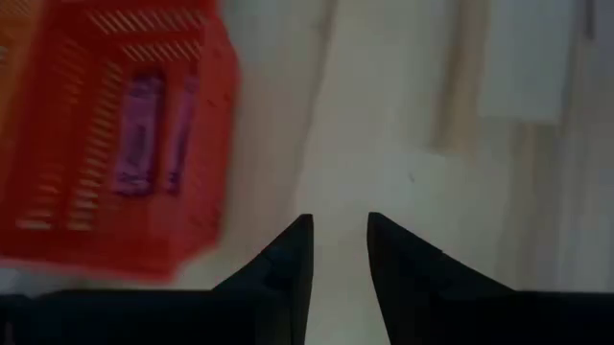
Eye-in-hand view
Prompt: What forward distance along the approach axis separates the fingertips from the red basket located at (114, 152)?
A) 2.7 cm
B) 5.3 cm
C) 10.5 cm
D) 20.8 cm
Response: C

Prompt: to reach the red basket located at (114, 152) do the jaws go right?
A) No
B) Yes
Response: A

